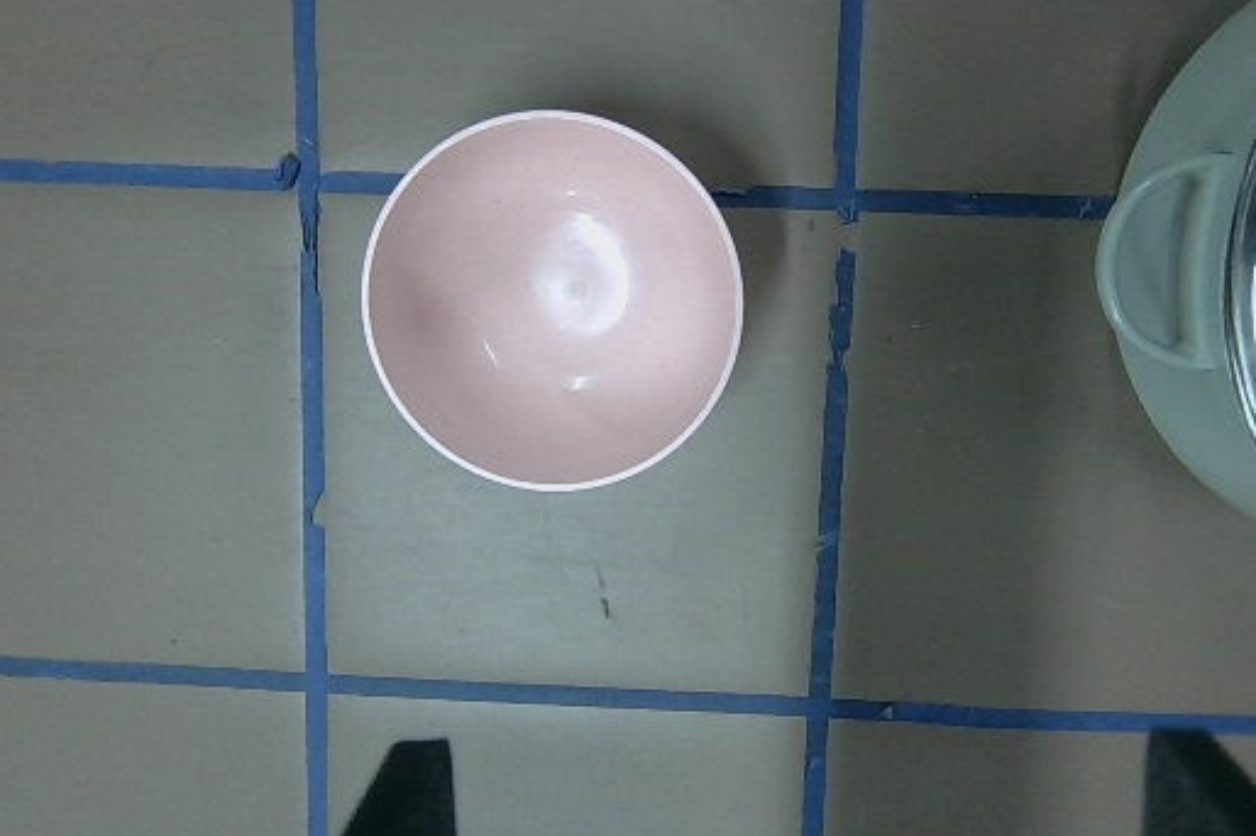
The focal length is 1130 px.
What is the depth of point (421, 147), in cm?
49.9
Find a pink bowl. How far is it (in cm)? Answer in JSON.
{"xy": [553, 304], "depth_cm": 50.2}
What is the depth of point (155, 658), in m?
0.541
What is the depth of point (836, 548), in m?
0.521
